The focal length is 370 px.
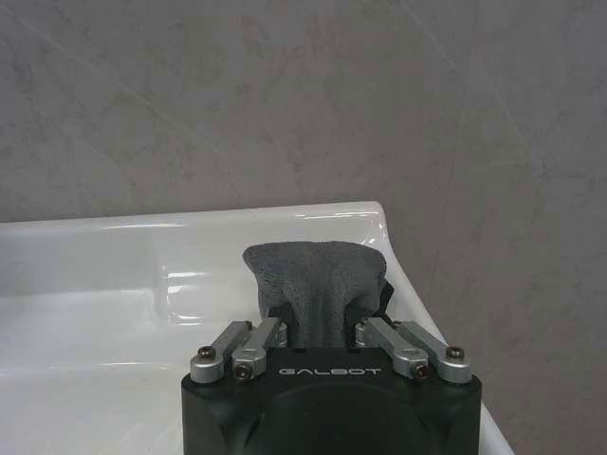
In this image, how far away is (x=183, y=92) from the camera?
11.57 inches

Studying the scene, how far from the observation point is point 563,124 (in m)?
0.340

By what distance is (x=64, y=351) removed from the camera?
28.5cm

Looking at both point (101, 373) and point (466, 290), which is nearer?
point (101, 373)

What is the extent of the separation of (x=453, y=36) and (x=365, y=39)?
0.072m

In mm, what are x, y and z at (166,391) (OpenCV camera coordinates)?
(-94, 115, 261)

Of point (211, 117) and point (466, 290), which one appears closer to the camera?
point (211, 117)

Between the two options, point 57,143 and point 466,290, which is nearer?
point 57,143

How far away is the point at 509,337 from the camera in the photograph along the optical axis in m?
0.472

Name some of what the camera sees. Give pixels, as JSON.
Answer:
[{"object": "towel", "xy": [318, 277]}]

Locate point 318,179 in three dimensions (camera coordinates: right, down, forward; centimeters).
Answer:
(1.8, -4.6, 34.1)

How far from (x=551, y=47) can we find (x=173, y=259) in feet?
1.211

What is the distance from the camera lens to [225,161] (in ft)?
1.063

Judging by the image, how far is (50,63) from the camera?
10.86 inches

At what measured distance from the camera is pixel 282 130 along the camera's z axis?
316 mm

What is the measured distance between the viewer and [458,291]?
42.6cm

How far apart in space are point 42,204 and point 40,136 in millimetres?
62

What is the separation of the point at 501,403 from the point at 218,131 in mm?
547
